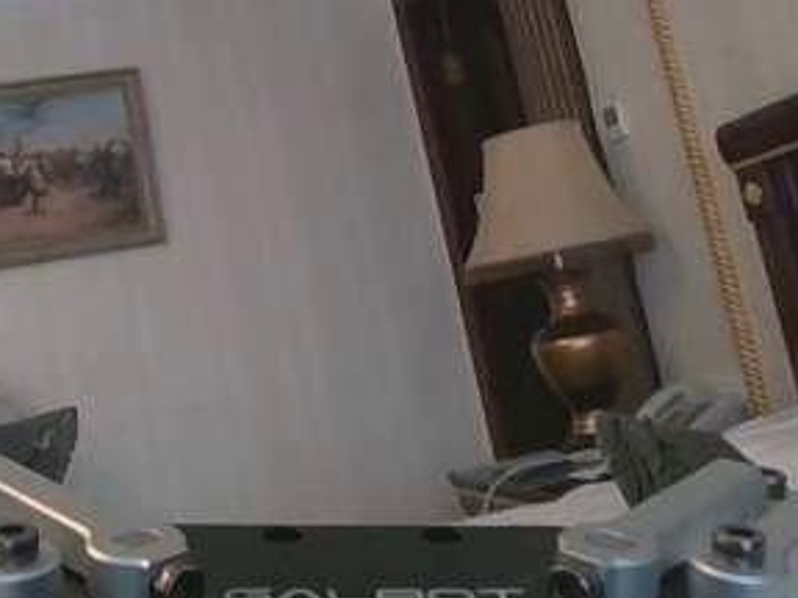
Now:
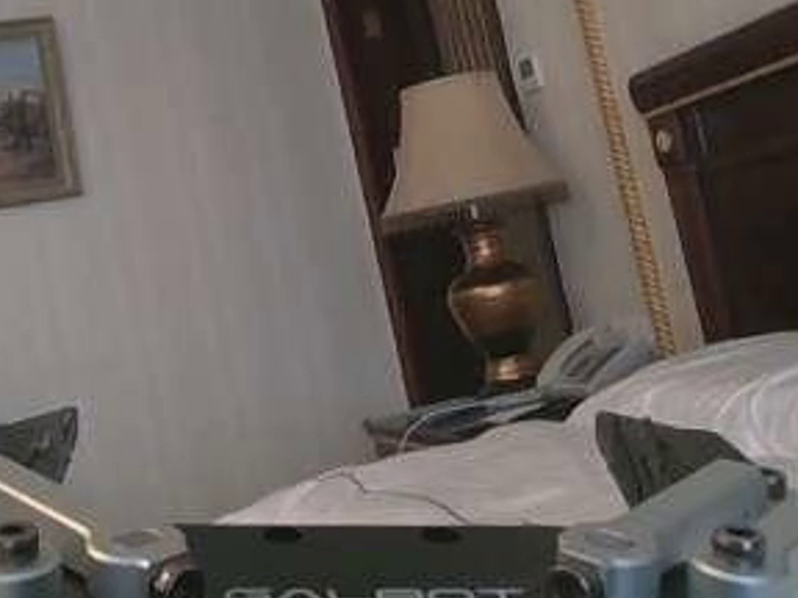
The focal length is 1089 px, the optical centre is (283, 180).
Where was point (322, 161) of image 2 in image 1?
[404, 208]
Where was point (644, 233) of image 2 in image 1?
[734, 286]
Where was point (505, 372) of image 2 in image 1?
[590, 425]
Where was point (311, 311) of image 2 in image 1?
[394, 358]
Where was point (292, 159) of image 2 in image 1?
[374, 205]
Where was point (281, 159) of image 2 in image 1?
[363, 205]
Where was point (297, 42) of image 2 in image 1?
[379, 89]
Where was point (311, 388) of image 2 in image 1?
[394, 437]
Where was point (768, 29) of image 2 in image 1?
out of view
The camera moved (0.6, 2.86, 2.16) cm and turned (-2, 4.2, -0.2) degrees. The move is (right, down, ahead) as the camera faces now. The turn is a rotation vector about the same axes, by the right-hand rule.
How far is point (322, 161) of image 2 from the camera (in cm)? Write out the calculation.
In image 1: (404, 208)
Lens distortion: small
Without the rotation = (404, 208) rotated by (2, -4.2, 0.2) degrees = (324, 170)
Disparity in y = 170 − 161 = 9 px, too small to triangulate
Depth by eye ≈ 379.2 cm
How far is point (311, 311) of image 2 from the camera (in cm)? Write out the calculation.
In image 1: (394, 358)
Lens distortion: small
Without the rotation = (394, 358) rotated by (2, -4.2, 0.2) degrees = (313, 319)
Disparity in y = 319 − 311 = 8 px, too small to triangulate
Depth by eye ≈ 369.1 cm
